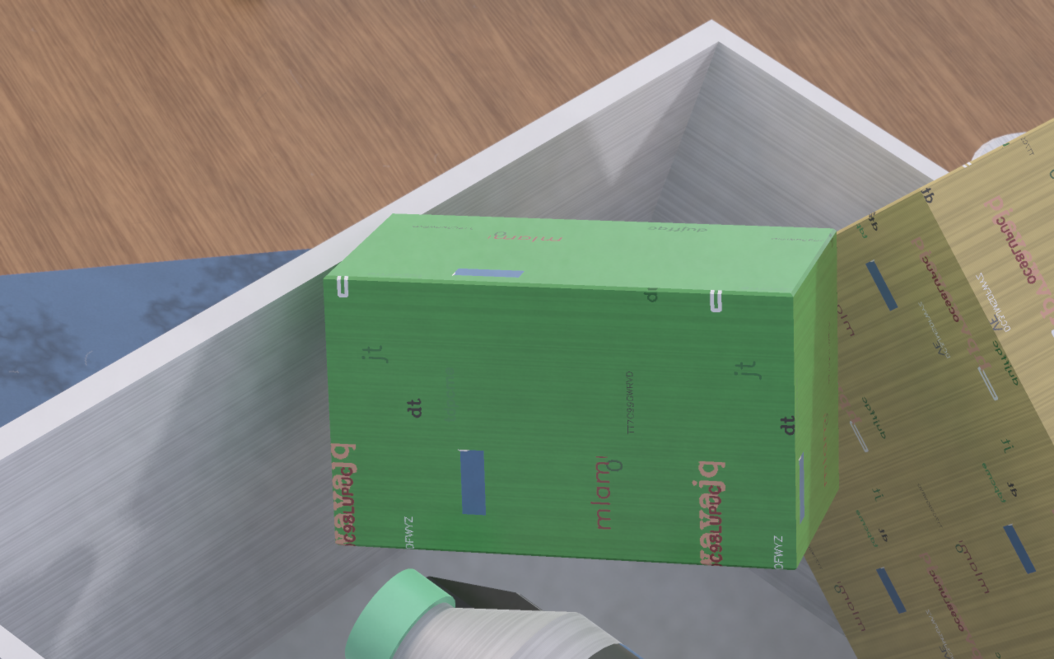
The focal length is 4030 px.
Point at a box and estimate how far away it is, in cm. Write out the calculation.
Position in the image: (585, 389)
Opposite edges: (327, 382), (838, 400)
Apparent size = √((838 − 327)² + (400 − 382)²) = 511 px
Physical size ≈ 14.1 cm
Depth = focal length × physical size / apparent size = 4030 × 14.1 / 511 = 111.2 cm
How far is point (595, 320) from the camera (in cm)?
105.7
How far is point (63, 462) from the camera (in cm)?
103.6
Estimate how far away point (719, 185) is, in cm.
127.7
